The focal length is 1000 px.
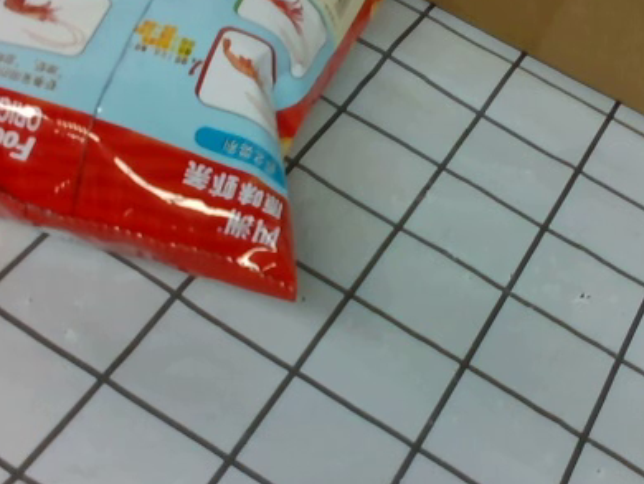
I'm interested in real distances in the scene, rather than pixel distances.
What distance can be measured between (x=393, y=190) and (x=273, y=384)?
0.102 metres

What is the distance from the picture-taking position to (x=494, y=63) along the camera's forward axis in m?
0.450

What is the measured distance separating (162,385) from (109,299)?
0.036 meters

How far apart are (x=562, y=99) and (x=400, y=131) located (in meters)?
0.084

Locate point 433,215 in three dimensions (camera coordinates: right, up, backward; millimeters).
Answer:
(43, 10, -389)

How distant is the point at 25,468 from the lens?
0.965 ft

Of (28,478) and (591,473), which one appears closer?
(28,478)

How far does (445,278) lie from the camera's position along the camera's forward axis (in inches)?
14.60

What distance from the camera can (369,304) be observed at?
1.169ft

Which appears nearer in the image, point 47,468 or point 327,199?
point 47,468

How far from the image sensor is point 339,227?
0.374 metres

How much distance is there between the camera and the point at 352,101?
41.6 centimetres

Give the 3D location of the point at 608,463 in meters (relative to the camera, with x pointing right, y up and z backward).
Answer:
(0.098, -0.076, -0.338)

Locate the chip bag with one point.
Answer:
(119, 53)

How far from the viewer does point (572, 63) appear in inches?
17.68

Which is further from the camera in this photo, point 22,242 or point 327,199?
point 327,199

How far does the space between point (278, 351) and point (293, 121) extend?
0.080 metres

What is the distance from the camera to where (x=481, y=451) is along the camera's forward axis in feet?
1.083
